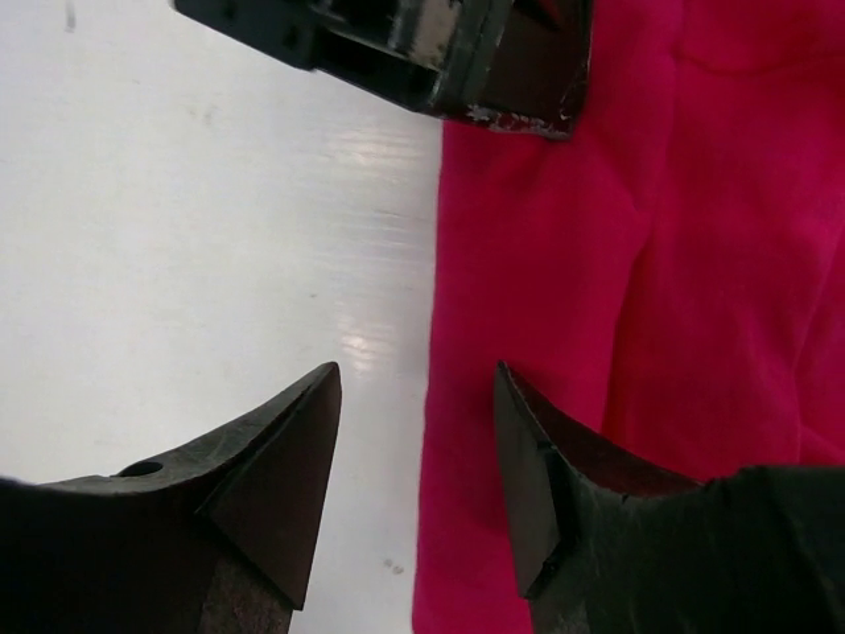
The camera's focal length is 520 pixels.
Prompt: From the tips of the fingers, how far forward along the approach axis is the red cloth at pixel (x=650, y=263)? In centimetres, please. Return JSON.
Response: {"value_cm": 4.2}

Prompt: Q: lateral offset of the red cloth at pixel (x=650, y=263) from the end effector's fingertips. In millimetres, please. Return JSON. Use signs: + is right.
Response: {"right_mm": 77}

